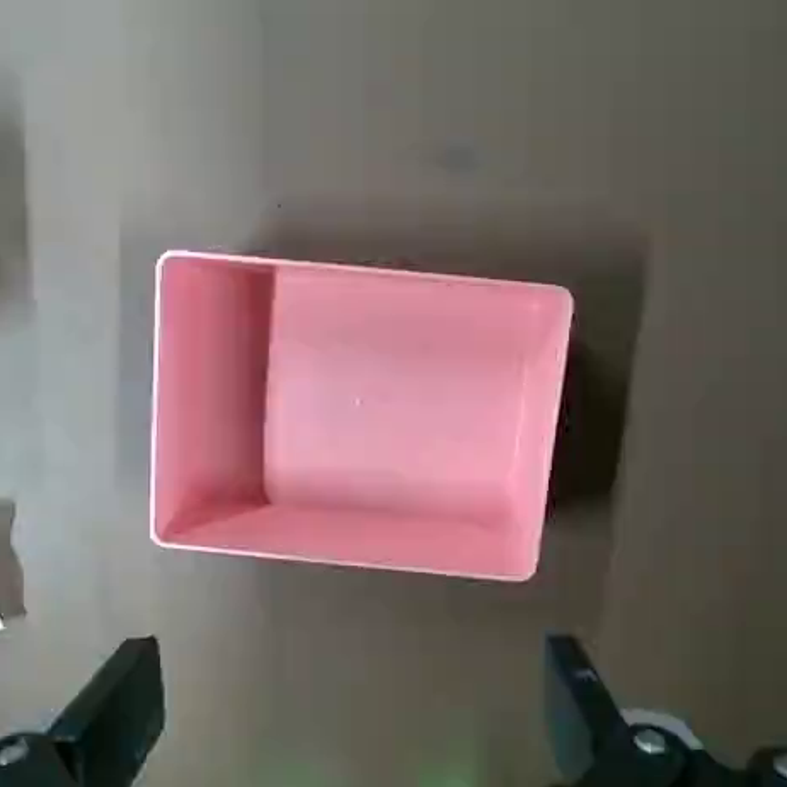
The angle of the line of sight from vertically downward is 9°.
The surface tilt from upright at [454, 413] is 89°.
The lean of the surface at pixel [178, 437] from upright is 6°.
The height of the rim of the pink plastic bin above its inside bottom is 97 millimetres.
